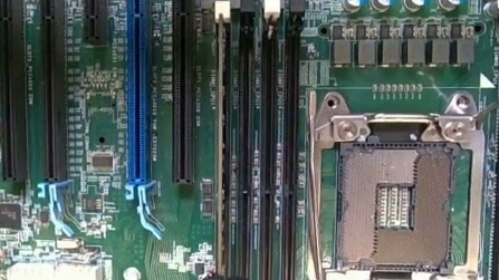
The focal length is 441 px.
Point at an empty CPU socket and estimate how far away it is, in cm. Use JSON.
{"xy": [396, 207], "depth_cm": 19.9}
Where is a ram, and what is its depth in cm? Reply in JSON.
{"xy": [220, 139], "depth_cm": 18.4}
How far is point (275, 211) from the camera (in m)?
0.203
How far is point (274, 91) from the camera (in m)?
0.199
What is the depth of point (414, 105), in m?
0.196
